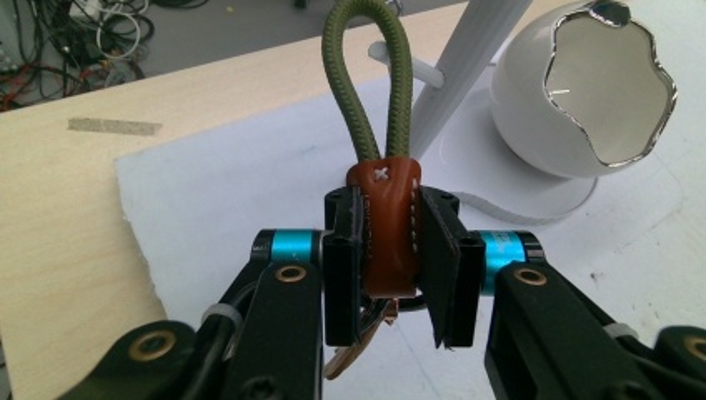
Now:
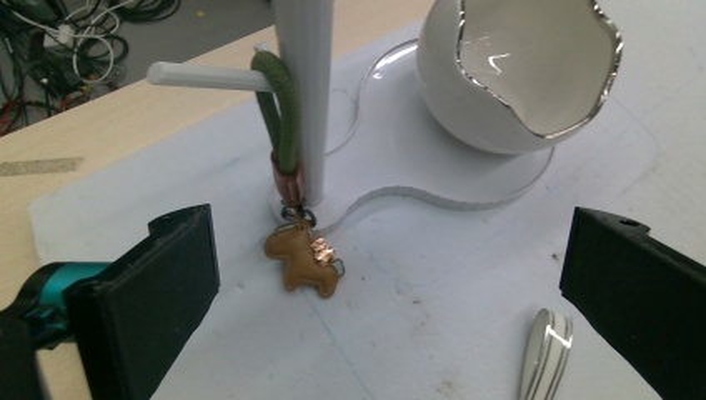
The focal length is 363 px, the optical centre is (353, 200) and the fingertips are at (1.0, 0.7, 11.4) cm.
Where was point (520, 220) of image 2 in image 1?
[563, 239]
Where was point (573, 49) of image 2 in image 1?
[629, 93]
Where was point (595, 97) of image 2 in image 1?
[647, 138]
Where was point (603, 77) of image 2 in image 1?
[657, 121]
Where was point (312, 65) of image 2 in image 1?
[462, 76]
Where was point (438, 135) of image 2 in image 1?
[497, 152]
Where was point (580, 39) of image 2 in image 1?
[637, 85]
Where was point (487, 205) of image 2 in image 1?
[537, 221]
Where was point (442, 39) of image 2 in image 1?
[525, 66]
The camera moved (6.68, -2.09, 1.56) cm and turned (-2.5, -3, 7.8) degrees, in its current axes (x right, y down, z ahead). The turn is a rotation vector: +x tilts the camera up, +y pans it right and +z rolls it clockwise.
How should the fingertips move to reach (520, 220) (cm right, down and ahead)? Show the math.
Match in image 1: (563, 239)
Lens distortion: small
Without the rotation = (563, 239) rotated by (2.5, 3, -7.8) degrees = (591, 193)
Parallax in x = 591 − 520 = 71 px
Pixels from centre = 591 − 353 = 238 px
Depth = (focal length × move right − pixels from centre × move ahead) / parallax = (363 × 6.68 − 238 × 1.56) / 71 = (2424.84 − 371.28) / 71 = 2053.56 / 71 = 28.9 cm
Right of the camera ≈ 13.4 cm
Down from the camera ≈ 1.7 cm
From the fingertips = (right, down, depth) − fingertips = (13.4, 1.7, 28.9) − (1.0, 0.7, 11.4) = (12.4, 1.0, 17.5) cm
Would closing now pinch that exact spot? no
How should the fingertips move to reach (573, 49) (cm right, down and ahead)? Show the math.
Match in image 1: (629, 93)
Lens distortion: small
Without the rotation = (629, 93) rotated by (2.5, 3, -7.8) degrees = (646, 30)
Parallax in x = 646 − 573 = 73 px
Pixels from centre = 646 − 353 = 293 px
Depth = (focal length × move right − pixels from centre × move ahead) / parallax = (363 × 6.68 − 293 × 1.56) / 73 = (2424.84 − 457.08) / 73 = 1967.76 / 73 = 27.0 cm
Right of the camera ≈ 16.6 cm
Down from the camera ≈ -11.4 cm
From the fingertips = (right, down, depth) − fingertips = (16.6, -11.4, 27.0) − (1.0, 0.7, 11.4) = (15.6, -12.1, 15.6) cm
Would closing now pinch that exact spot? no
